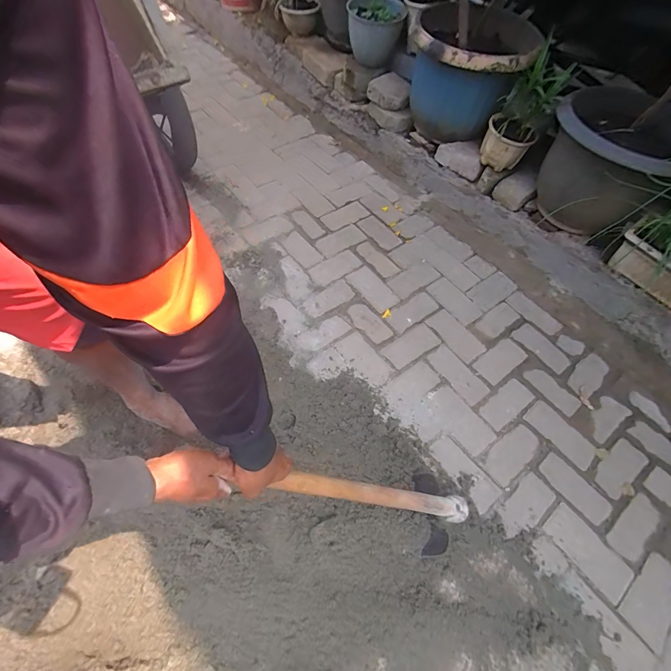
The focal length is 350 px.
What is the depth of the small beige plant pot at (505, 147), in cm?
132.4
